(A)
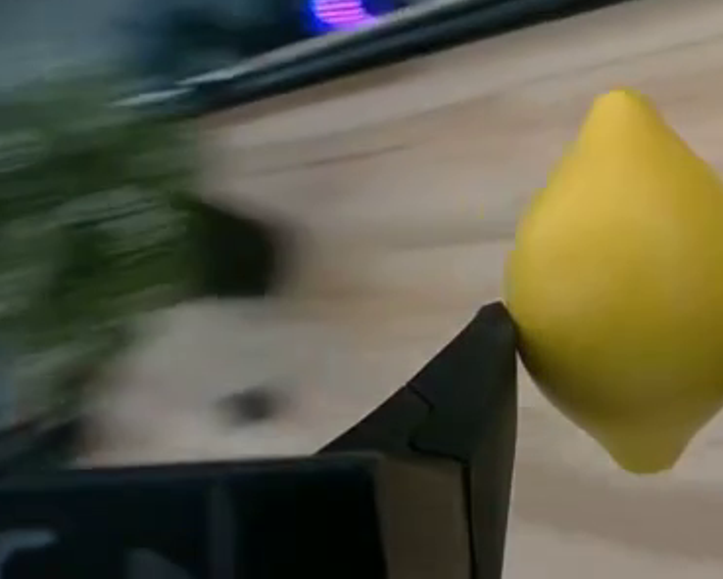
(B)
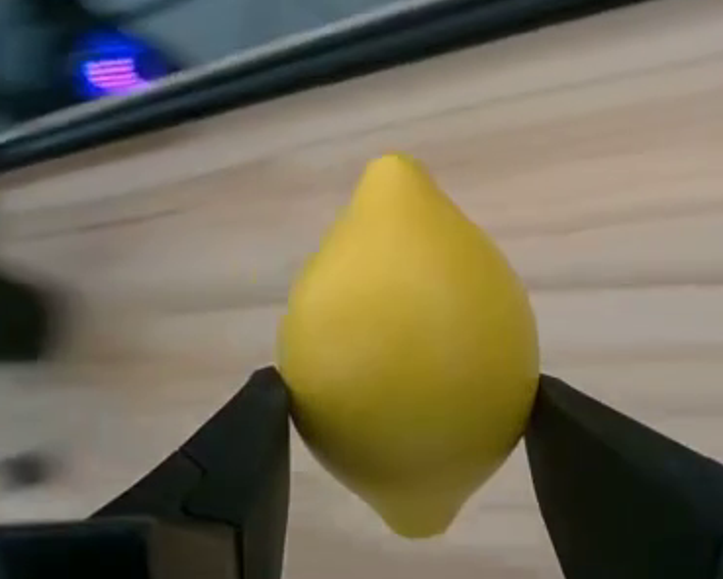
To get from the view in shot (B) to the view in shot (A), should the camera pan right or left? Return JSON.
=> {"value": "left"}
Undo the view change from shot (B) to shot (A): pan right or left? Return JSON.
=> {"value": "right"}
